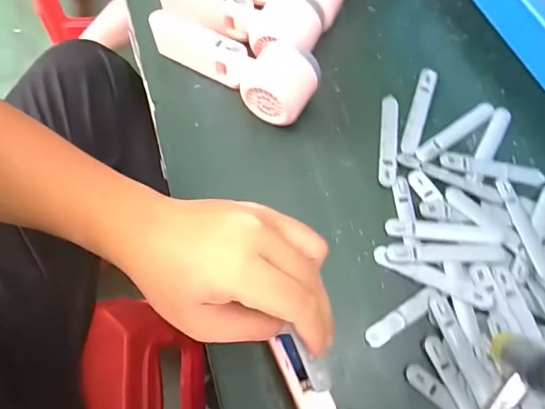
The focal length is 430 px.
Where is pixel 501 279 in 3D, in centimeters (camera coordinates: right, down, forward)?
(18.6, 6.1, 36.2)

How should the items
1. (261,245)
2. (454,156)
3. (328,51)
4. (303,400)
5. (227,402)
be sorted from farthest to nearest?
(328,51), (454,156), (227,402), (303,400), (261,245)

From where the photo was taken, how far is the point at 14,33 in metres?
1.391

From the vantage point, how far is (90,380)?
20.11 inches

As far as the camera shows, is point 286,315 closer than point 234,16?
Yes

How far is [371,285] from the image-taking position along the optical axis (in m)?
0.366

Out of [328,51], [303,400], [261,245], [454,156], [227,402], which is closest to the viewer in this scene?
[261,245]

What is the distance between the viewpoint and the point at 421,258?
368mm

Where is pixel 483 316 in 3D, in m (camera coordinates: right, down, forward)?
(0.169, 0.090, 0.356)

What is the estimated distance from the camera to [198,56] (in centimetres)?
40.2

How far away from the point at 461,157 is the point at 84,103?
39.7 cm

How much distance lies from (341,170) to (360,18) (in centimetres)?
18.1

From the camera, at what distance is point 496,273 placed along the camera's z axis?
36.4cm

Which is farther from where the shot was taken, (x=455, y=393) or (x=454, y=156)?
(x=454, y=156)

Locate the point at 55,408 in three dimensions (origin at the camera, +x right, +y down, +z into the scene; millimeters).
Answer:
(-214, 202, 413)

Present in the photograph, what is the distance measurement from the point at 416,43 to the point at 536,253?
23.4 centimetres

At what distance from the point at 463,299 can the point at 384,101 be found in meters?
0.195

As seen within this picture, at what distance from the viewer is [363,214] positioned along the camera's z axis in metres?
0.386

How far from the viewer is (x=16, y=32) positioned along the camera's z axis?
1.388 meters

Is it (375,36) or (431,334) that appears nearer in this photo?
(431,334)

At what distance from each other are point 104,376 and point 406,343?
369mm

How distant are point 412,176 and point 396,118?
0.202 feet

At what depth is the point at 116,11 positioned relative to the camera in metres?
0.998
